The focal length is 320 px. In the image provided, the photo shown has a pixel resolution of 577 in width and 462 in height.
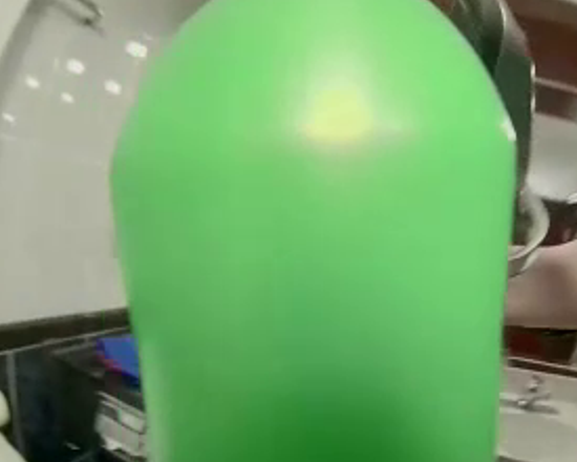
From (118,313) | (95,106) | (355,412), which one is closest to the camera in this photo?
(355,412)

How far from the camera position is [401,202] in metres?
0.043

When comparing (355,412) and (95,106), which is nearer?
(355,412)

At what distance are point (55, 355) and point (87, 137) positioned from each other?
0.567m

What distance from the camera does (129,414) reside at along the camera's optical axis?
2.000 ft

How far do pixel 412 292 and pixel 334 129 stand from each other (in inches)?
1.02

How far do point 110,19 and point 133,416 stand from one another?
99.3 cm

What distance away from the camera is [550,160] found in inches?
76.89

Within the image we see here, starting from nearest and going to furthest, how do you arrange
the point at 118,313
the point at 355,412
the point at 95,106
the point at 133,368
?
the point at 355,412, the point at 133,368, the point at 95,106, the point at 118,313

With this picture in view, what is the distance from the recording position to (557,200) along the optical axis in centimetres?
208.5

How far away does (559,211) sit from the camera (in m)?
2.033

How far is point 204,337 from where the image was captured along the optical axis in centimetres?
4.7

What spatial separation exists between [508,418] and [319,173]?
3.449 ft

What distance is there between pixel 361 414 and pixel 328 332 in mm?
14

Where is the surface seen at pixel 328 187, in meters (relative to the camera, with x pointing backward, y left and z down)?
(-0.043, -0.005, -0.006)

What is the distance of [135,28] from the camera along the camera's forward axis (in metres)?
0.835

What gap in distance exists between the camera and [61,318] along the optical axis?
2.431 ft

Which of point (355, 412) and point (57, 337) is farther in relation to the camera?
point (57, 337)

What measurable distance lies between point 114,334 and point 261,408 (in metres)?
1.061

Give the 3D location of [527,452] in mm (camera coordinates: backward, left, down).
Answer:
(-532, -596, 552)

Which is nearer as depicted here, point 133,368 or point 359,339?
point 359,339

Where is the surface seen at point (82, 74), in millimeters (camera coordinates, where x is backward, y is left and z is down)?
(-722, 525, -404)

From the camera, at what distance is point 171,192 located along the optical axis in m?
0.050
